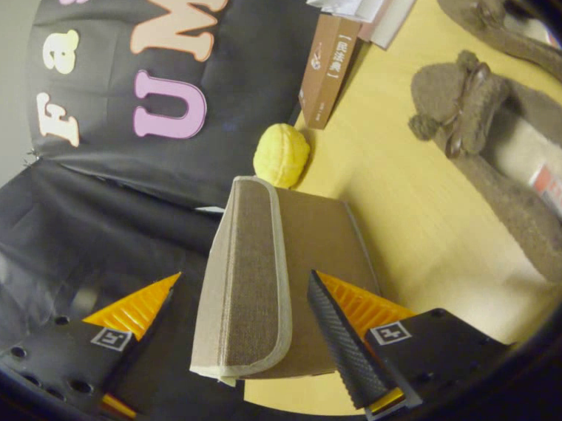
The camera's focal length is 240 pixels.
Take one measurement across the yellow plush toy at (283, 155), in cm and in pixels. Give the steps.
Physical size ≈ 12.0 cm
Edges: (258, 143), (304, 166)
Apparent size = sqrt((304 - 258)^2 + (166 - 143)^2) = 51 px
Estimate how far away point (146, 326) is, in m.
0.080
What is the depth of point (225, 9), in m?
0.591
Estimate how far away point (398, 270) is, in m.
0.216
